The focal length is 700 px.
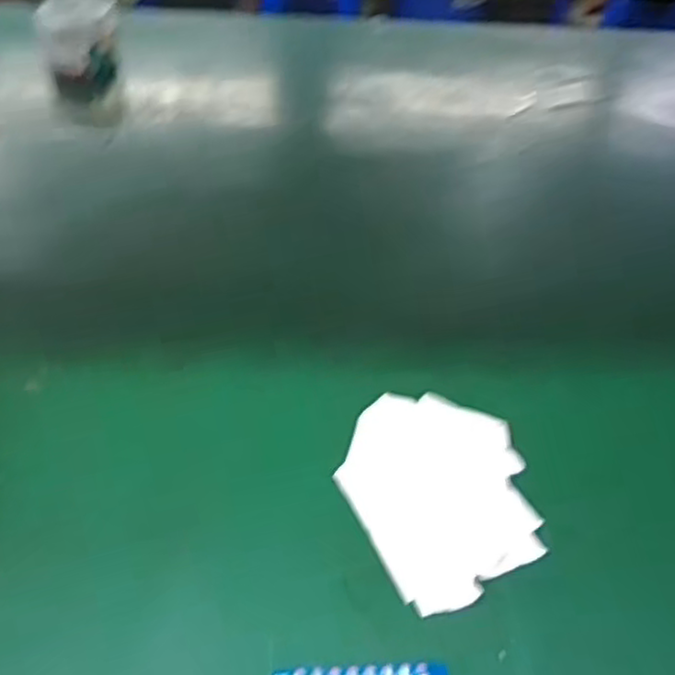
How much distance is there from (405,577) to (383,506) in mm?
57

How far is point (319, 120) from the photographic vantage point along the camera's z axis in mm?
910

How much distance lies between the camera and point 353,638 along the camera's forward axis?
1.554 feet

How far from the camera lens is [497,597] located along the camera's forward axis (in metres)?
0.500

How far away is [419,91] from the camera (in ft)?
3.151

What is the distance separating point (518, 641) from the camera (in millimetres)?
484

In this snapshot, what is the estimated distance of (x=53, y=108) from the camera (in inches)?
36.59

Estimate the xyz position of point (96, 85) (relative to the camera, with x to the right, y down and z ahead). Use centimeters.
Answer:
(-32.3, -32.9, 93.7)

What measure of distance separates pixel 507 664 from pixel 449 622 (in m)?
0.046

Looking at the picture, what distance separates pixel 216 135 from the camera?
0.863 m

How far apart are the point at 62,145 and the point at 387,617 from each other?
24.76 inches

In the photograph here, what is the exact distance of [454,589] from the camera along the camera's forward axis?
49.3 centimetres

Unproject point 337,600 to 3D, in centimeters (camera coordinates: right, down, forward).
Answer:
(-0.2, 19.1, 49.2)

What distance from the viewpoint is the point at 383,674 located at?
0.450m

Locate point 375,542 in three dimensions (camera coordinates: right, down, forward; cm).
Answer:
(2.7, 15.5, 51.6)
